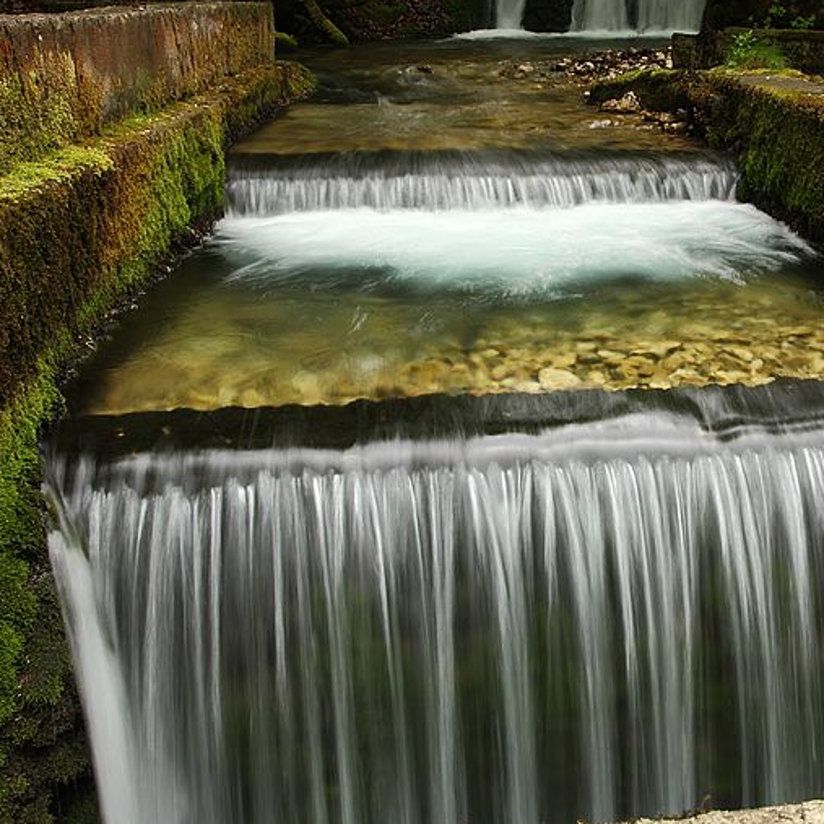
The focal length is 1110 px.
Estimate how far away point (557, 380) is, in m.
5.734
